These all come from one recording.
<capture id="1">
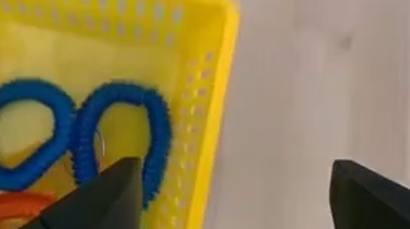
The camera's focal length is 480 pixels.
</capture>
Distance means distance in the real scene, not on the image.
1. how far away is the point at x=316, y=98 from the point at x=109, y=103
~19.9 cm
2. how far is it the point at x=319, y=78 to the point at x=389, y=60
~5.9 cm
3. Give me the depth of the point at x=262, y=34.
~36.6 cm
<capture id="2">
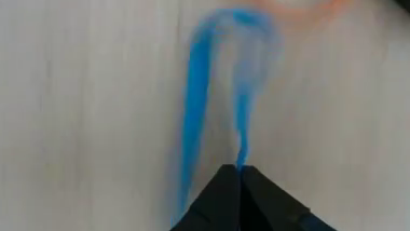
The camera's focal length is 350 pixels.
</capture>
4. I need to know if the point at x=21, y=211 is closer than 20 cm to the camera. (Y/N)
Y
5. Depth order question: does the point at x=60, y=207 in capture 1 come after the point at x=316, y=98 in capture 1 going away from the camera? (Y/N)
N
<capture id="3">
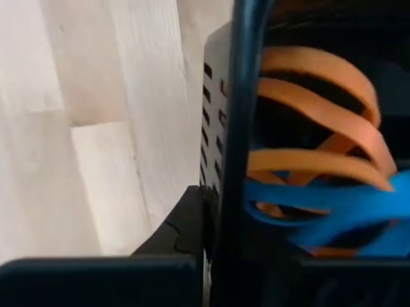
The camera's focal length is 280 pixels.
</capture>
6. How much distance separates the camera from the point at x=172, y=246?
~6.2 cm
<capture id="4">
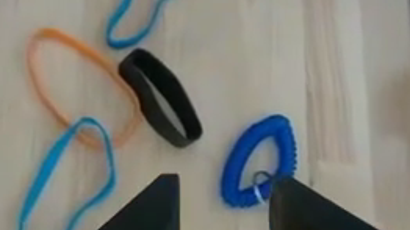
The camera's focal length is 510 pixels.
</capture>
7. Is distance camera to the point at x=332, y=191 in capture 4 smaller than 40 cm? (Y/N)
Y
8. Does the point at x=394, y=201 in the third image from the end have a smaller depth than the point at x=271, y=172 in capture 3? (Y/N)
N
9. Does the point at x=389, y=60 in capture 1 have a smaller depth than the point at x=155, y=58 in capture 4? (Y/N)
N
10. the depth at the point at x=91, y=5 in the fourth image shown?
~27.8 cm
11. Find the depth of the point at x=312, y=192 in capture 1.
~36.6 cm
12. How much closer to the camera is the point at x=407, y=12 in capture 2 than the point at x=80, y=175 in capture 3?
10.0 cm
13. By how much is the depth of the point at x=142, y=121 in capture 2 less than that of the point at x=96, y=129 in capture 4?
15.4 cm
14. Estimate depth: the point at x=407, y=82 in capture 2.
~11.6 cm
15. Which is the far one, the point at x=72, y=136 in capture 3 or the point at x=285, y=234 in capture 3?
The point at x=72, y=136 in capture 3
